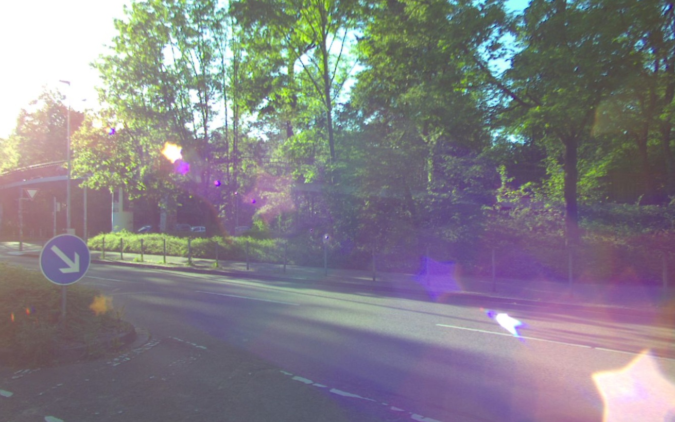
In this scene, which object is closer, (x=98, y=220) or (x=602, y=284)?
(x=602, y=284)

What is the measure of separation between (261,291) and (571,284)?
24.6 feet

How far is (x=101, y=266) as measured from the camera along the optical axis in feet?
66.8

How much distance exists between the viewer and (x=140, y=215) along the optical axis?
6153 cm

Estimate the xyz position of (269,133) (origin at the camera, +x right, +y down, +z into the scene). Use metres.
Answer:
(-3.02, -3.32, 22.37)

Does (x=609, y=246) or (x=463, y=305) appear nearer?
(x=463, y=305)

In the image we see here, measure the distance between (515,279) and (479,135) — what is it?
20555 mm

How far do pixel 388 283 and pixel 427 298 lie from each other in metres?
2.24

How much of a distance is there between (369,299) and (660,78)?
703cm

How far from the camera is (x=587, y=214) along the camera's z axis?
17.4 meters

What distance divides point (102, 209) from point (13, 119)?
25.1 metres

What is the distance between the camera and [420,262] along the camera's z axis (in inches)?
616

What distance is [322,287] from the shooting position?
1307cm

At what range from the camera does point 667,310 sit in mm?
9477

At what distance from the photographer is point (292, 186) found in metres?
27.5

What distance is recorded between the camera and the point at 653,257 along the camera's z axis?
13.2 meters

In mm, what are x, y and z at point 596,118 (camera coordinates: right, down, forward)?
(6895, -2416, 14571)

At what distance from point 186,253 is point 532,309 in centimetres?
1624

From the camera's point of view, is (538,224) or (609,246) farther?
(538,224)

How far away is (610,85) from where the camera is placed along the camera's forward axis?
1135 cm

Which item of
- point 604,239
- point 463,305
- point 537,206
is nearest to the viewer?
point 463,305

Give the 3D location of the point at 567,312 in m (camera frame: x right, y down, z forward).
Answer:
(3.96, 1.72, 9.36)

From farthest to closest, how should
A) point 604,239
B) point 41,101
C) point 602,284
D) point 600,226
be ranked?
point 41,101
point 600,226
point 604,239
point 602,284
